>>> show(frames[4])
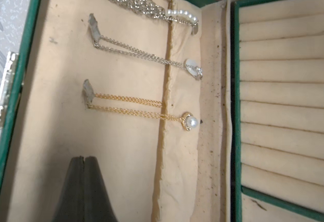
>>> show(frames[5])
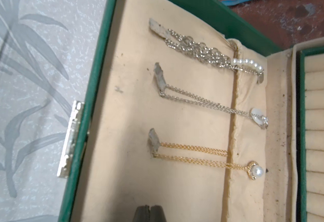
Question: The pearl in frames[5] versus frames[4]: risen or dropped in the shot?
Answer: Dropped.

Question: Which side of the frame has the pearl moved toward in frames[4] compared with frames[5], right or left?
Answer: Left.

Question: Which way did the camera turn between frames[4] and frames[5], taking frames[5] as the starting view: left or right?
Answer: Right.

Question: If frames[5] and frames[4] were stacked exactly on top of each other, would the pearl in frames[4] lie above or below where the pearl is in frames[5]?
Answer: Above.

